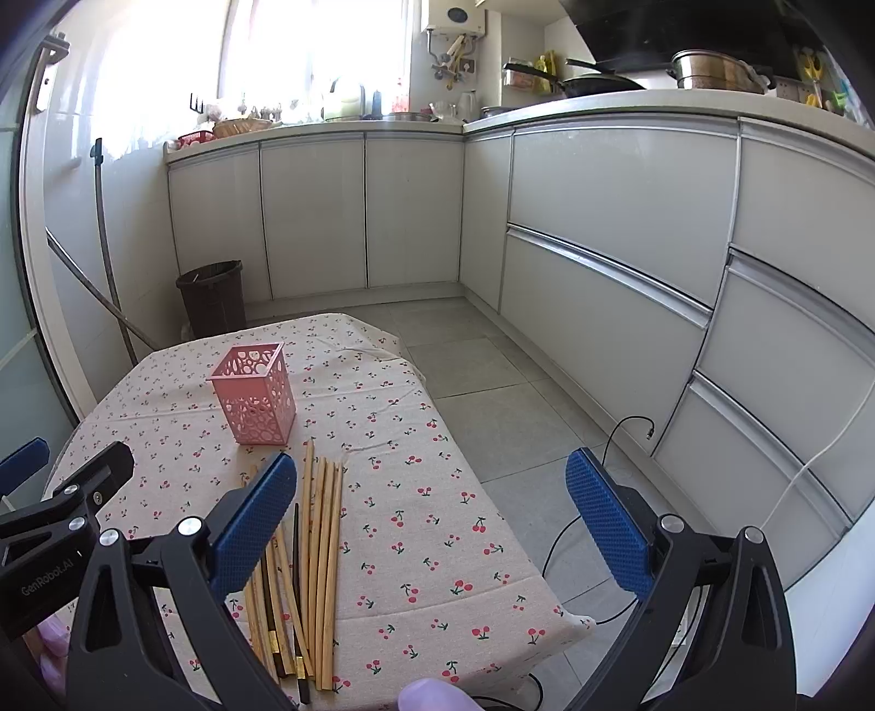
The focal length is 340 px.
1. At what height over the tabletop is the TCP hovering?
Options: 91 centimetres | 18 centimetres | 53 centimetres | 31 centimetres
18 centimetres
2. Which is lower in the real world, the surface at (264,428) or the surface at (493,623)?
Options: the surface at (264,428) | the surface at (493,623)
the surface at (493,623)
